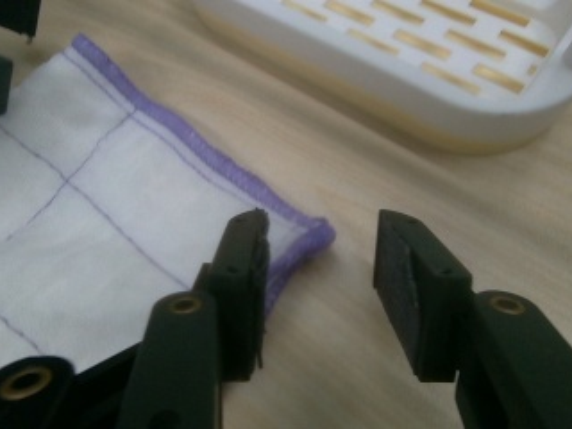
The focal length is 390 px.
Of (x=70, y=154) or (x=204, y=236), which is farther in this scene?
(x=70, y=154)

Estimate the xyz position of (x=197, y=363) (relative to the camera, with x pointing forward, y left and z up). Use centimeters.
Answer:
(5.4, 1.2, -2.1)

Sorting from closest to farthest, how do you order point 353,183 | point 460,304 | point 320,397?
point 460,304
point 320,397
point 353,183

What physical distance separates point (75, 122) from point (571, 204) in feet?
0.599

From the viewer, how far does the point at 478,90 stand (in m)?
0.131

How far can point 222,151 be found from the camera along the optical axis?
5.93 inches

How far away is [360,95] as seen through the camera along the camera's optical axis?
0.141 metres

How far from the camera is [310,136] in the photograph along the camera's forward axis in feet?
0.485

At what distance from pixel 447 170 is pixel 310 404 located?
90 mm

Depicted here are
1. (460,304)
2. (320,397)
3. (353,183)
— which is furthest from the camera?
(353,183)

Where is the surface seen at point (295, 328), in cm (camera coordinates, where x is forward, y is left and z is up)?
(12.4, -0.3, -3.6)

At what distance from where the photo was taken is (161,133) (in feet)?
0.491

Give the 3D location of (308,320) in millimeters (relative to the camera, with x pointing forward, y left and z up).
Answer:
(125, -7, -34)

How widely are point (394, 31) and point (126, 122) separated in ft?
0.355

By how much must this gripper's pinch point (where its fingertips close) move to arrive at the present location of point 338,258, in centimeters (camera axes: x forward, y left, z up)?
(1.8, -0.9, -0.8)

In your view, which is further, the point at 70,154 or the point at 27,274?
the point at 70,154

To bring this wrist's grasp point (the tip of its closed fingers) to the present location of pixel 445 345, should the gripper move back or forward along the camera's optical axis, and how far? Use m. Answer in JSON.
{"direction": "back", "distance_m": 0.041}

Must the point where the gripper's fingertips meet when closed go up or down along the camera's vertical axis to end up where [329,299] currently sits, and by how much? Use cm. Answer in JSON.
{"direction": "down", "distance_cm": 2.1}

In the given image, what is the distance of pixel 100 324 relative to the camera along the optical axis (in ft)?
0.354

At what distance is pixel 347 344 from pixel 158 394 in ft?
0.267

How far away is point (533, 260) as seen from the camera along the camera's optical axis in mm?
122

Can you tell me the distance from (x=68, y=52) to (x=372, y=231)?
145 millimetres

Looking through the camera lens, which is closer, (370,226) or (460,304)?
(460,304)

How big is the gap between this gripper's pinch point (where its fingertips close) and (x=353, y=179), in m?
0.037

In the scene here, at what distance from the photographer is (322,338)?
0.122 meters

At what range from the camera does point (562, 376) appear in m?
0.050
